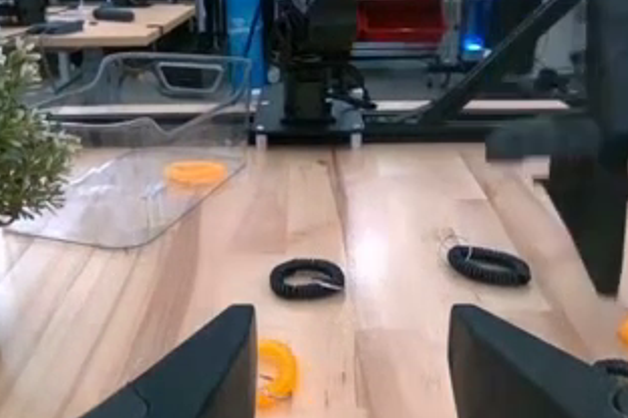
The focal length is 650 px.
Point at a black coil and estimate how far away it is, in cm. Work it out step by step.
Pixel: (317, 268)
Edges: (270, 280), (345, 280)
Span in pixels = 345 - 270 = 75 px
Physical span ~ 5.4 cm
Distance from the camera = focal length * physical span / span in pixels = 650 * 5.4 / 75 = 46.8 cm
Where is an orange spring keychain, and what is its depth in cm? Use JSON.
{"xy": [276, 356], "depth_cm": 39.5}
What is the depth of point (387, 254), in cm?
52.1
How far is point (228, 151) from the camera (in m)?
0.747
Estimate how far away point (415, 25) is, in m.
4.538
